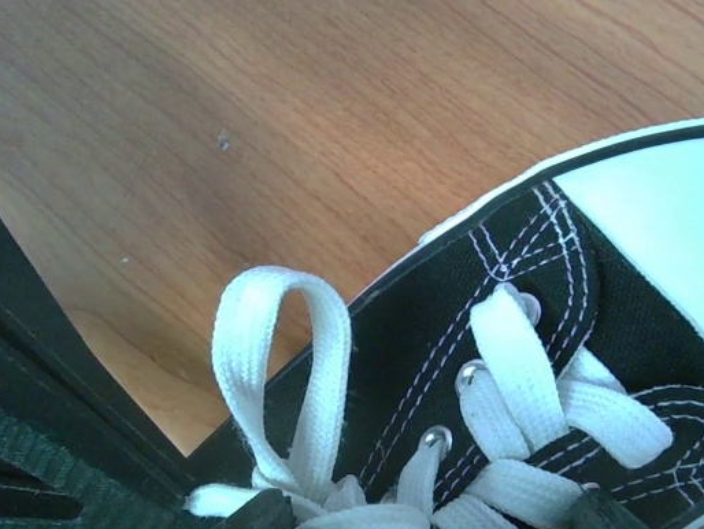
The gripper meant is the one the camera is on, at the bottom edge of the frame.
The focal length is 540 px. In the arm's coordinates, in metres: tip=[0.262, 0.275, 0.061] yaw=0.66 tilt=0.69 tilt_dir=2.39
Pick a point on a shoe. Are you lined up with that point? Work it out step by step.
Shoe: at (633, 322)
Where the gripper would land if lowered vertically: (430, 518)
Offset right in the picture ≈ 0.039 m
Offset up in the picture ≈ 0.036 m
Picture right, in the arm's axes = (cos(yaw), sin(yaw)) = (cos(0.66), sin(0.66)) = (0.790, 0.613)
Picture up, in the arm's axes = (-sin(yaw), cos(yaw)) = (-0.613, 0.790)
Move = offset right * picture right + offset up * picture up = 0.039 * (0.790, 0.613) + 0.036 * (-0.613, 0.790) = (0.009, 0.052) m
New position = tip + move = (0.262, 0.275) + (0.009, 0.052) = (0.271, 0.327) m
Length of the move = sqrt(0.009^2 + 0.052^2) = 0.053 m
Lined up (within 0.02 m)? 0.053 >= 0.02, so no
